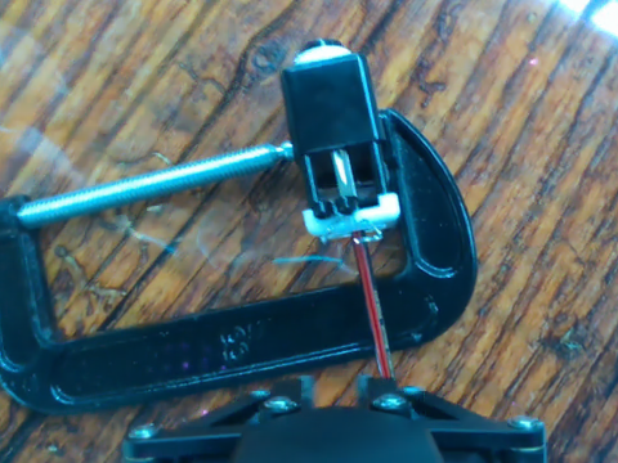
Relative to the camera, the point at (122, 353) sits at a depth of 35 centimetres.
The distance between the lens and the point at (555, 335) is 34 centimetres.
The depth of the point at (256, 293) is 36 centimetres.
The estimated depth of the point at (428, 134) from the camera is 35 centimetres.
The real-world distance between the point at (263, 255) and the point at (555, 335) is approximately 18 centimetres.
The vector from the point at (428, 138) to the point at (122, 353) has a length of 22 centimetres.
Measured from the camera, the point at (599, 112) is 34 centimetres away.
In camera coordinates, the point at (263, 255) has a depth of 36 centimetres.
